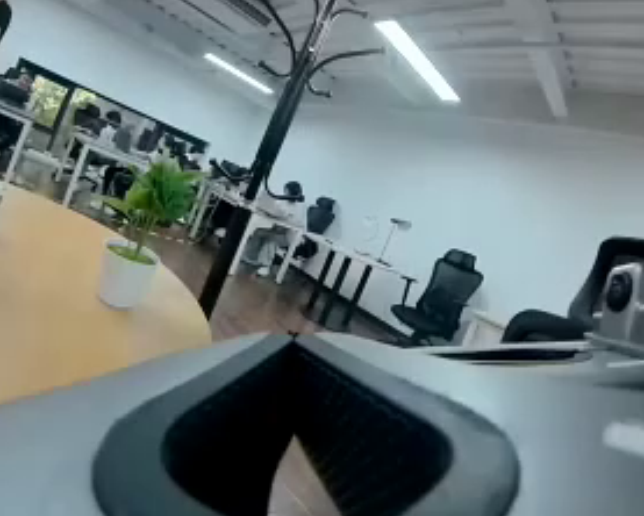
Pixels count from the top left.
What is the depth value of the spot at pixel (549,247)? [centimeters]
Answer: 316.9 cm
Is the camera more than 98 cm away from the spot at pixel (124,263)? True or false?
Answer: false
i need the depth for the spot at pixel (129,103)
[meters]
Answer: 4.693 m
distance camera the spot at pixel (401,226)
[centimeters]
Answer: 351.2 cm
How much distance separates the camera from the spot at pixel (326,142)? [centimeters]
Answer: 498.0 cm
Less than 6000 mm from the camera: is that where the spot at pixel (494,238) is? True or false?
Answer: true
